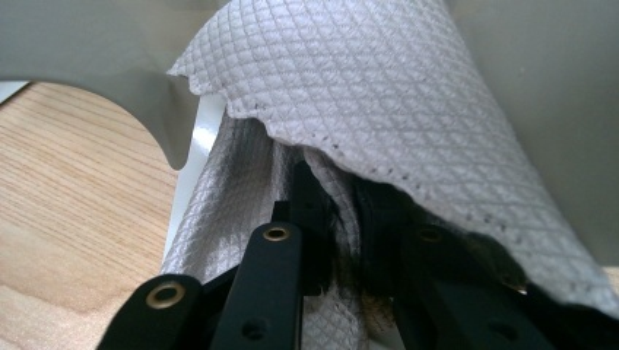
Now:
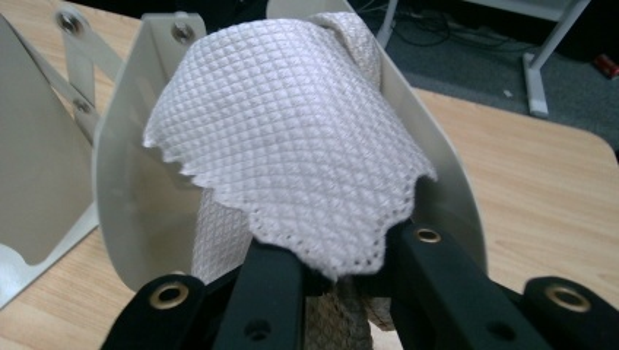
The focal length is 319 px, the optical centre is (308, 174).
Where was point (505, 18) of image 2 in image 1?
out of view
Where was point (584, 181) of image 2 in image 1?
out of view
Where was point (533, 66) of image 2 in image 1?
out of view
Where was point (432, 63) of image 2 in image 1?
out of view
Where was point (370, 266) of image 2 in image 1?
moved
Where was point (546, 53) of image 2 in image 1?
out of view
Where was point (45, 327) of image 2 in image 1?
out of view
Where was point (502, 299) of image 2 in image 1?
on the gripper
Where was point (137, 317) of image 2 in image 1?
on the gripper
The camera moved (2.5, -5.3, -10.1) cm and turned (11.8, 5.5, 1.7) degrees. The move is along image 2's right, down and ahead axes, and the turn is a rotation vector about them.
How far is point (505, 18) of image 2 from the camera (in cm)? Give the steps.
Match in image 1: out of view, so can't triangulate
Estimated depth ≈ 174.8 cm
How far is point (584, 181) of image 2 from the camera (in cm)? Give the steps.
Match in image 1: out of view, so can't triangulate
Estimated depth ≈ 29.8 cm
